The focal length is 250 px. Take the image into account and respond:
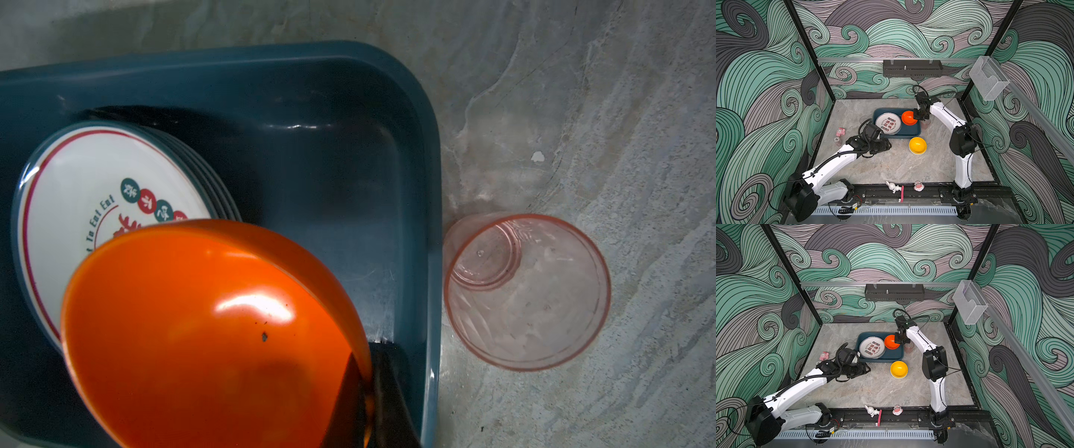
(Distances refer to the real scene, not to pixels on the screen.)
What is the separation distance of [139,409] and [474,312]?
0.206 metres

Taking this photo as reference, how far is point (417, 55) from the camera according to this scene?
183 mm

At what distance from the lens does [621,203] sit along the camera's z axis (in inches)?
6.99

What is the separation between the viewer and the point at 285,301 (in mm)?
120

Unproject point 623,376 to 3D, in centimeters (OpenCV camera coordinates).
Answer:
(19.6, 11.3, 19.3)

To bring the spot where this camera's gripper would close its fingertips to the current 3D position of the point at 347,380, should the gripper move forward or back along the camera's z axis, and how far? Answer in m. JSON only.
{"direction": "back", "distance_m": 0.019}

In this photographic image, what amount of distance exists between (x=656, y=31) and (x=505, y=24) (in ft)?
0.305

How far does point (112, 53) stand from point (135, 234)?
0.234 meters

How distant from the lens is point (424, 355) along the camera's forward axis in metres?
0.141

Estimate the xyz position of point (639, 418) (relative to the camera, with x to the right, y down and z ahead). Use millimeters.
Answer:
(212, 145, 196)

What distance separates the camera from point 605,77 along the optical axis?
16.9cm

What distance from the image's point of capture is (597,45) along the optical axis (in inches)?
6.58

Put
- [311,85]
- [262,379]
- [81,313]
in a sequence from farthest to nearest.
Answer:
[311,85] > [262,379] > [81,313]

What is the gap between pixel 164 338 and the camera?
11.5 centimetres

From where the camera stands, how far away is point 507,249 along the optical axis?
0.191 m

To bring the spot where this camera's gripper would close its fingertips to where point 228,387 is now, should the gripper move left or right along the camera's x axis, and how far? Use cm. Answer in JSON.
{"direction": "left", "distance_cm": 6.7}

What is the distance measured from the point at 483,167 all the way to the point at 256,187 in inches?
7.13

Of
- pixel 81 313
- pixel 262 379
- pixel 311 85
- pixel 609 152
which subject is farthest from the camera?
pixel 609 152

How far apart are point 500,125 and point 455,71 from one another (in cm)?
4.8

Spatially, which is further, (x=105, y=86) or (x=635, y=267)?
(x=635, y=267)

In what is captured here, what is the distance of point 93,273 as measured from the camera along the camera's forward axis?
0.300 ft

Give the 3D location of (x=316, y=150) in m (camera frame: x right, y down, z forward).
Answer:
(-0.041, -0.052, 0.199)

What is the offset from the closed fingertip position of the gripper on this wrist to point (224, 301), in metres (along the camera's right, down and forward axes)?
(-0.068, -0.014, 0.027)

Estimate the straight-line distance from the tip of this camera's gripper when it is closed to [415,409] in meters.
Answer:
0.092

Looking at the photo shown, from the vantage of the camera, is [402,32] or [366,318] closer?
[402,32]

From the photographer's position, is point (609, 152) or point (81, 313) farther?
point (609, 152)

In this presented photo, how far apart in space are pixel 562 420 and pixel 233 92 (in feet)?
1.113
